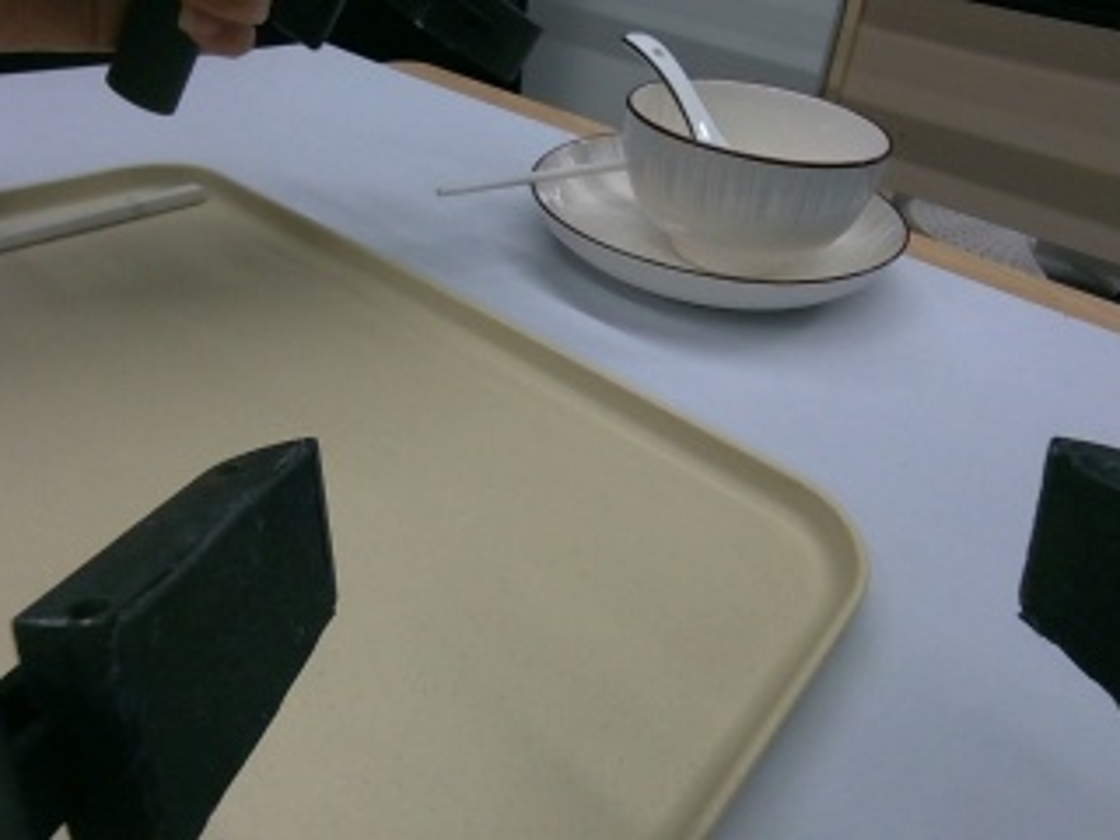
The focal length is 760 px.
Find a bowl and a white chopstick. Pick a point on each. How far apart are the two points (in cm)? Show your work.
Bowl: pixel (754, 201), depth ≈ 29.3 cm
White chopstick: pixel (26, 232), depth ≈ 30.7 cm
Offset in the image plane ≈ 29.4 cm
Depth offset = 30.7 − 29.3 = 1.4 cm
Straight-line distance = √(offset in the image plane² + depth offset²) = √(29.4² + 1.4²) = 29.4 cm
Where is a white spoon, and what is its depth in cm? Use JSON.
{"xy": [645, 43], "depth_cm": 35.6}
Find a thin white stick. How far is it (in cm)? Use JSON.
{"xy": [603, 166], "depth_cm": 37.9}
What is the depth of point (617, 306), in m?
0.328
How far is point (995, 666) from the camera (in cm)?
19.6
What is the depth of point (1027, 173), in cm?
123.6
